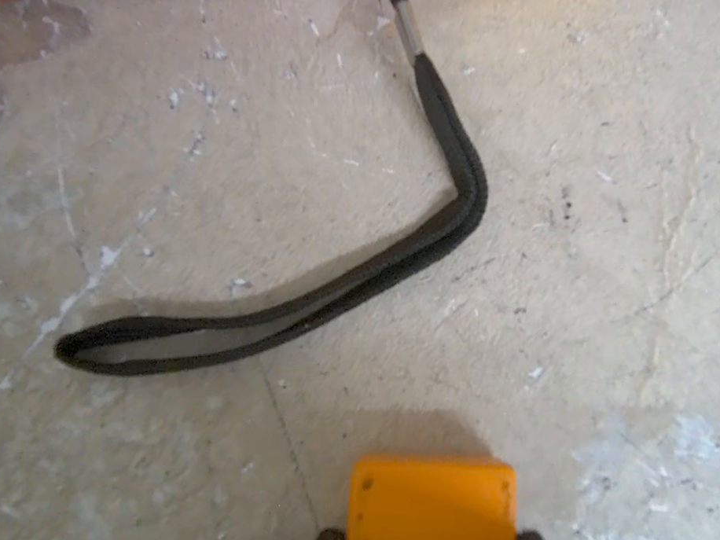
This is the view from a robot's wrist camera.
The range offset of the surface at (628,257) beyond the surface at (403,529) is 2 cm.
From where the picture was taken, the surface at (567,36) is about 12 cm away.
Straight-line distance, the surface at (600,120) to the surface at (567,36): 2 cm.
The surface at (191,432) appears at a camera distance of 11 cm.
The camera depth at the surface at (600,120) is 12 cm.
The distance of the surface at (191,432) from the surface at (403,529) is about 4 cm.
The surface at (581,481) lies at roughly 10 cm from the camera.
